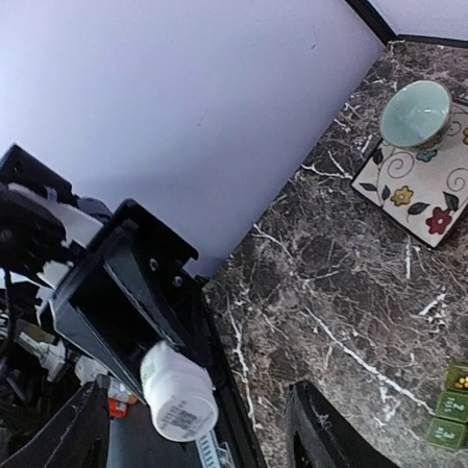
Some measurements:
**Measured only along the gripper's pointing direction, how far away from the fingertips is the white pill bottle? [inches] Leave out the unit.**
1.1

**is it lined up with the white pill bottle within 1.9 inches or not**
Yep

